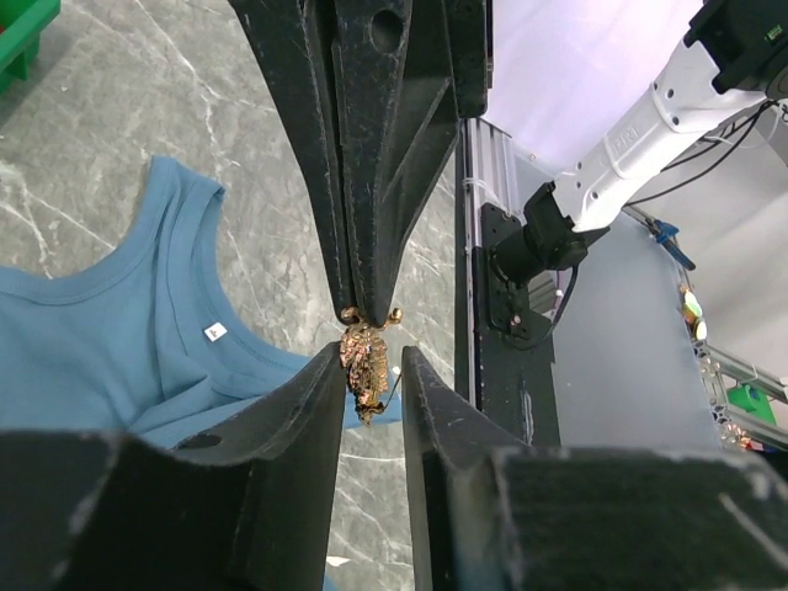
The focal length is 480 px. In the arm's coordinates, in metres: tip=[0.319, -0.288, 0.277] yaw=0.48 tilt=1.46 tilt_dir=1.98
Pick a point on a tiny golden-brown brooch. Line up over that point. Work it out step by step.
Tiny golden-brown brooch: pixel (366, 363)
Where the gripper would land: (373, 355)
Gap right in the picture ≈ -0.006 m
Gap up in the picture ≈ -0.008 m
Picture right, in the arm's axes = (cos(yaw), sin(yaw)) = (cos(0.48), sin(0.48)) = (0.887, 0.462)
Picture up, in the arm's axes = (-sin(yaw), cos(yaw)) = (-0.462, 0.887)
Move = gap right × picture right + gap up × picture up = -0.006 × (0.887, 0.462) + (-0.008) × (-0.462, 0.887) = (-0.002, -0.010) m
Target = tip + move = (0.319, -0.288) + (-0.002, -0.010) = (0.317, -0.298) m
Distance to move = √((-0.002)² + (-0.010)²) = 0.010 m
Already lined up (within 0.02 m)? 0.010 < 0.02, so yes
